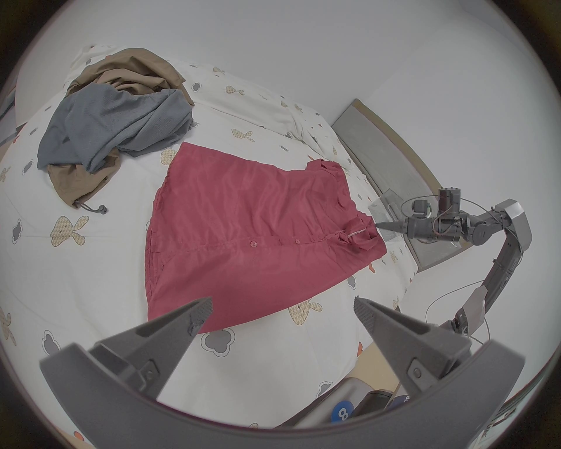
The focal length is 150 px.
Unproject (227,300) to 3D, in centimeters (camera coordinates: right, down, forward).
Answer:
(-7.6, 10.7, 19.6)

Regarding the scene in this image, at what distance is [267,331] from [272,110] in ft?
2.48

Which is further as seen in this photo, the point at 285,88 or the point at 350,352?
the point at 285,88

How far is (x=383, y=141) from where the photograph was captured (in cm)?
95.4

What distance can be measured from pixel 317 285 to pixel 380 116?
5.209 feet

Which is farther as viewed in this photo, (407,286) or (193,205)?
(407,286)

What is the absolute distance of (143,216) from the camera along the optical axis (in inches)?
7.45

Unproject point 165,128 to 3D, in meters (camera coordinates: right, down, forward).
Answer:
(-0.242, -0.203, 0.237)

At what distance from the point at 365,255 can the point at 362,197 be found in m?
0.44

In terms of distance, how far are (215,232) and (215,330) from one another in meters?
0.15

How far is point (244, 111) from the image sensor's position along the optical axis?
52.2 cm

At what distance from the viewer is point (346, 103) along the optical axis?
112.0 cm

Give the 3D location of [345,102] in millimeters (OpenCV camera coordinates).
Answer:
(612, -1156, 1114)

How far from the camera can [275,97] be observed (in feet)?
2.43

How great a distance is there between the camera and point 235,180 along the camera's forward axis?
0.32 m

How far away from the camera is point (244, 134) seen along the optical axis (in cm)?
46.9

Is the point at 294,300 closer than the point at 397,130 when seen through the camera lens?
Yes

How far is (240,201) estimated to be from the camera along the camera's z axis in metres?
0.30

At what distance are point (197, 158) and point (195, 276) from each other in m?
0.24

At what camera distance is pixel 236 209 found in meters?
0.29

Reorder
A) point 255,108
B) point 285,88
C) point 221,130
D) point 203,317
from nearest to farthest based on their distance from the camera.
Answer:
1. point 203,317
2. point 221,130
3. point 255,108
4. point 285,88

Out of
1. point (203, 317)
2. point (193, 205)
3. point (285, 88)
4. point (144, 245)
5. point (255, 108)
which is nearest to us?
point (203, 317)

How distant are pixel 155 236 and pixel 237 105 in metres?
0.59
